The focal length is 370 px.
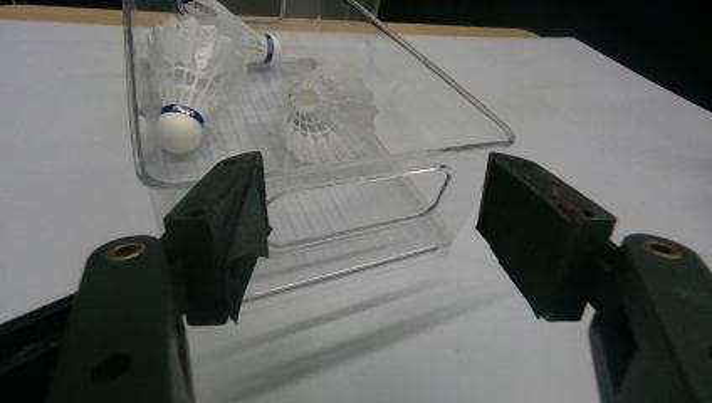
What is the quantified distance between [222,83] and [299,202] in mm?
96

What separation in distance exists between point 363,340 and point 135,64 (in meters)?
0.153

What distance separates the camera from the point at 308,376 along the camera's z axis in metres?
0.147

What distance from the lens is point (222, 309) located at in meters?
0.079

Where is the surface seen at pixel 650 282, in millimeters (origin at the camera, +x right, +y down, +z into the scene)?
(50, 14, 62)

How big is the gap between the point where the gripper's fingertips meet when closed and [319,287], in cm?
8.8

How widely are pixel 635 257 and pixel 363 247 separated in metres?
0.138

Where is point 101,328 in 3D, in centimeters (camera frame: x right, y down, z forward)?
(-3.8, 1.9, 5.4)

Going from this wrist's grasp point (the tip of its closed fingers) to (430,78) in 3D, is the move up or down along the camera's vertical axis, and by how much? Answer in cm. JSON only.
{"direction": "up", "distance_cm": 6.9}

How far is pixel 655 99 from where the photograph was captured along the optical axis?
0.502 metres

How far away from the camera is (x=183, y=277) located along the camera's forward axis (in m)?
0.075

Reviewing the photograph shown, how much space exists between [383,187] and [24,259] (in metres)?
0.185

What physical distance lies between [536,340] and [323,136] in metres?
0.177

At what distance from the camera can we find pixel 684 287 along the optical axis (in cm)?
6.1

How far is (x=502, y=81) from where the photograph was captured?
0.437 meters

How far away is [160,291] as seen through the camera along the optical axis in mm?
61

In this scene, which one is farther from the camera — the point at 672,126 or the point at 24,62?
the point at 672,126

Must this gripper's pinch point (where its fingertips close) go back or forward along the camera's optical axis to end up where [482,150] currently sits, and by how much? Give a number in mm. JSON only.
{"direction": "forward", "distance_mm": 51}

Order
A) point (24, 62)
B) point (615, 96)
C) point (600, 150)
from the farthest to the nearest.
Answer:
point (615, 96), point (600, 150), point (24, 62)

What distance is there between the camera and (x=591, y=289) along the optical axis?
77 mm

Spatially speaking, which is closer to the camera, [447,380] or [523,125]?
[447,380]

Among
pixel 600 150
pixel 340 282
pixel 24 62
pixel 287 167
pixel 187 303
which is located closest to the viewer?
pixel 187 303

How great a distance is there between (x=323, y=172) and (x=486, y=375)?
0.118 metres

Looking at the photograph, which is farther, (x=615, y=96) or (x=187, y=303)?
(x=615, y=96)

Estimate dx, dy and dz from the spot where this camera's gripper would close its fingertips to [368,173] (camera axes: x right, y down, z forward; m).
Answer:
(0.000, -0.006, 0.030)

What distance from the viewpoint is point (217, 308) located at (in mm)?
78

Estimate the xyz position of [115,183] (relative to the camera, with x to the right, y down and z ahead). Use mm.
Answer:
(-135, -10, 203)
